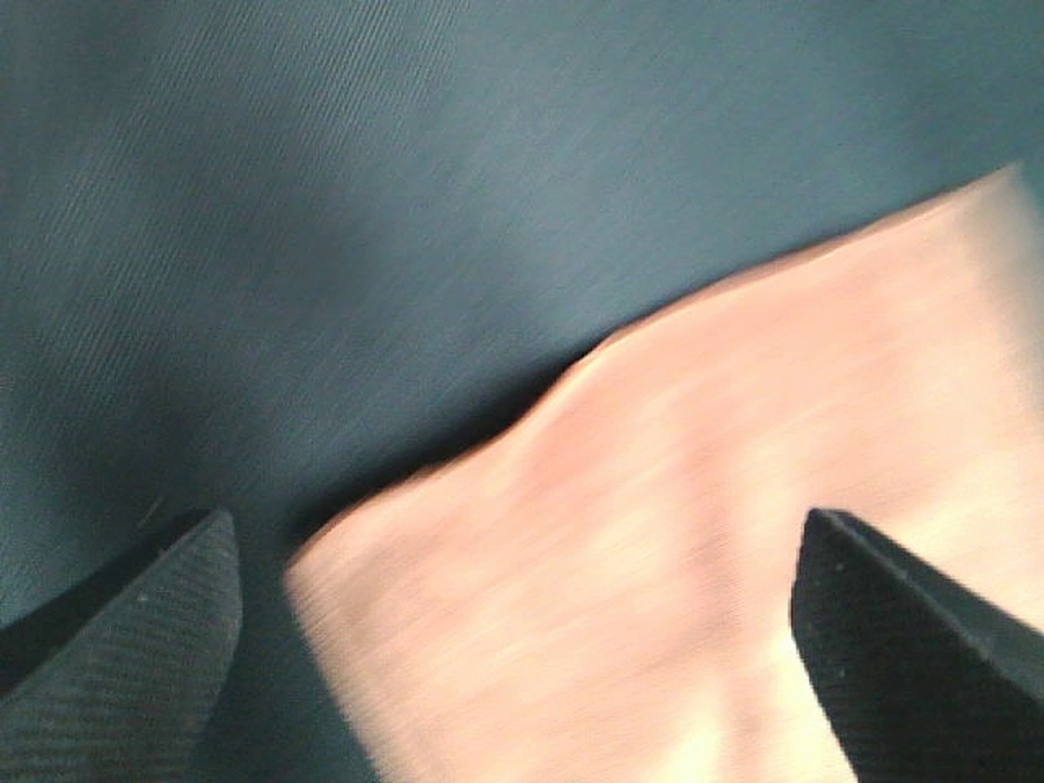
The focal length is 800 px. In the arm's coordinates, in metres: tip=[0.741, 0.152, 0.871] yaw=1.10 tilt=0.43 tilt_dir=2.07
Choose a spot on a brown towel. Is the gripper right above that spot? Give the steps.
Brown towel: at (557, 607)
Spot straight below the gripper: (400, 447)
Gap right in the image ≈ 0.052 m
Gap up in the image ≈ -0.053 m
Image right, in the arm's axes = (cos(yaw), sin(yaw)) = (cos(1.10), sin(1.10)) = (0.454, 0.891)
Image up, in the arm's axes = (-sin(yaw), cos(yaw)) = (-0.891, 0.454)
Move = gap right * image right + gap up * image up = 0.052 * (0.454, 0.891) + (-0.053) * (-0.891, 0.454) = (0.071, 0.022) m
Target = tip + move = (0.741, 0.152) + (0.071, 0.022) = (0.812, 0.174) m
Distance to move = sqrt(0.071^2 + 0.022^2) = 0.074 m
Lined up (within 0.02 m)? 0.074 >= 0.02, so no
